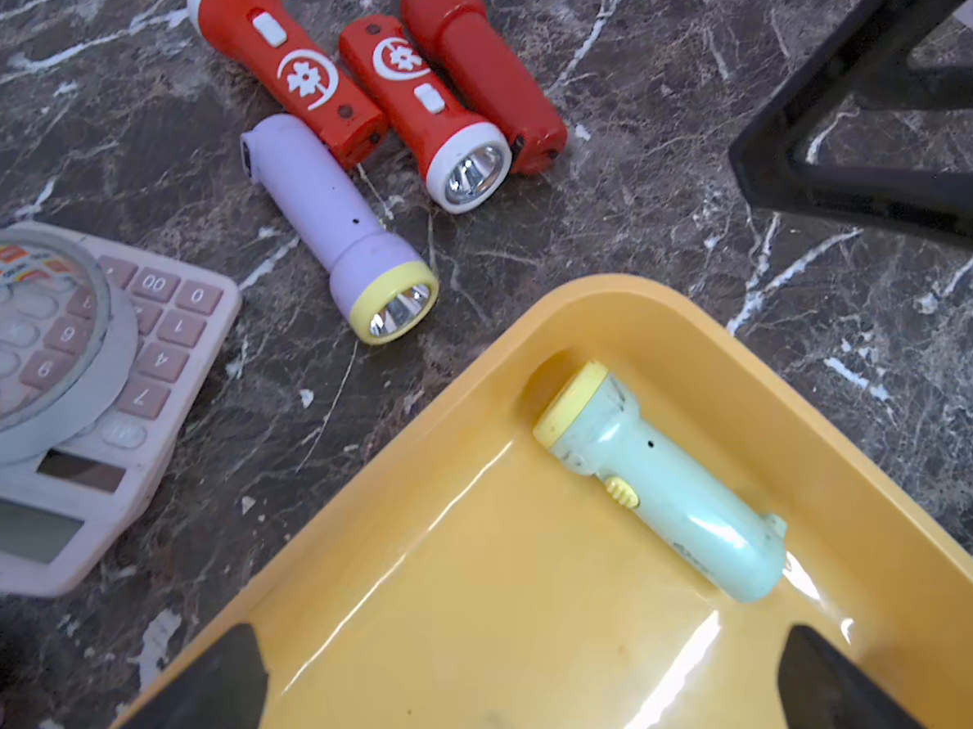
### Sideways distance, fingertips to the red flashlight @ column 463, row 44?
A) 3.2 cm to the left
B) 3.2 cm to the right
A

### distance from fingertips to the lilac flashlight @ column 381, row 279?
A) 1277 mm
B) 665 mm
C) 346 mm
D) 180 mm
D

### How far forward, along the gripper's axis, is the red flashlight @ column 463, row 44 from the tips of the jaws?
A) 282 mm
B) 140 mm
A

